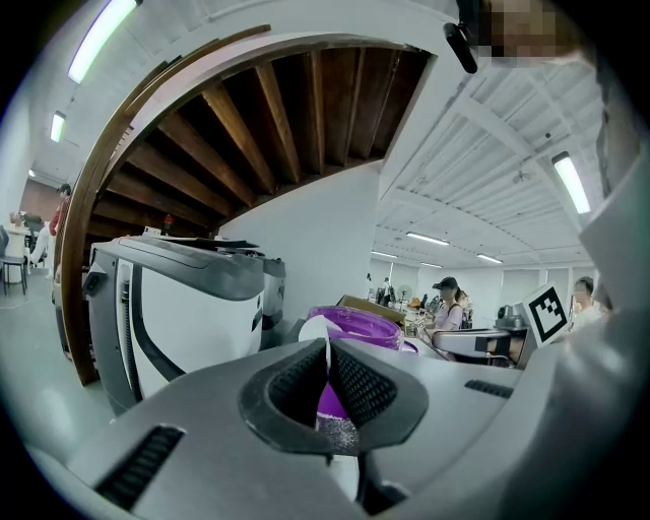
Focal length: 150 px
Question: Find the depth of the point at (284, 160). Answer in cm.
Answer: 113.0 centimetres

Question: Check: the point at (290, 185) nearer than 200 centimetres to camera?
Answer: yes

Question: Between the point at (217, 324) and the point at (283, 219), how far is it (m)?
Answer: 1.340 metres

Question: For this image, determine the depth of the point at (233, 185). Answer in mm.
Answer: 1113 millimetres

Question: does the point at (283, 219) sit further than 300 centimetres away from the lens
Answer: no

